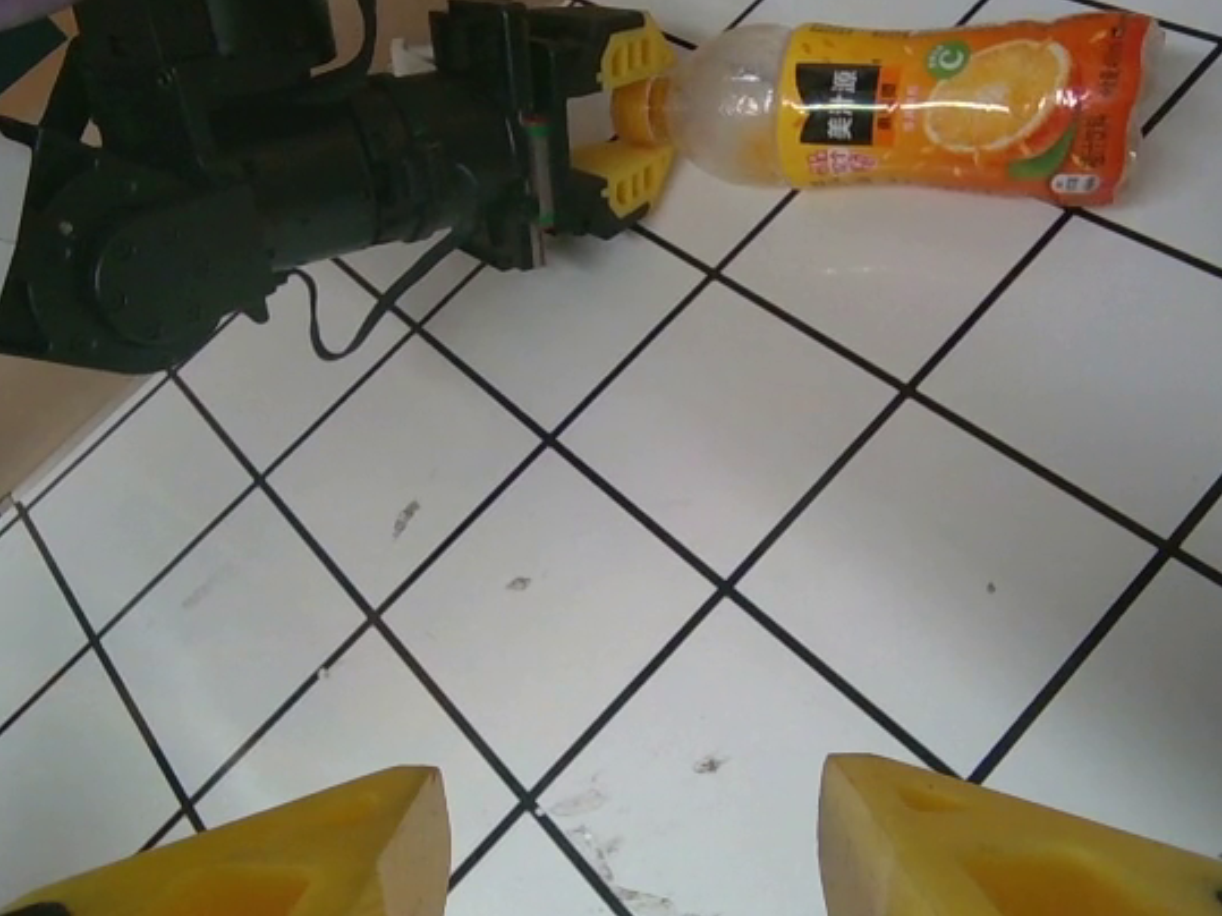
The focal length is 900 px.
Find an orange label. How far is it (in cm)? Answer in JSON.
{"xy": [1021, 109], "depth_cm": 30.5}
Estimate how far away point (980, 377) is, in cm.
32.4
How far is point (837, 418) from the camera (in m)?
0.334
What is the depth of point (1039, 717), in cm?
26.9
